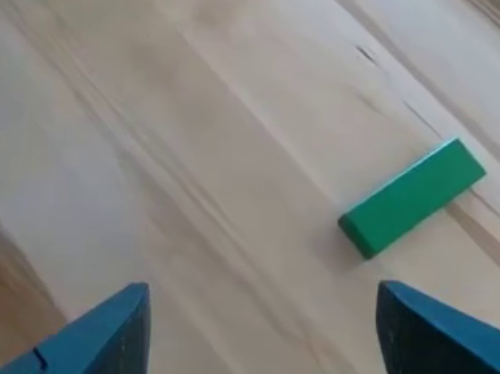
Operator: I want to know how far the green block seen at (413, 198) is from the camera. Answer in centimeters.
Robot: 25.0 centimeters.
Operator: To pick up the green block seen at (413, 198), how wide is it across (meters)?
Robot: 0.024 meters.
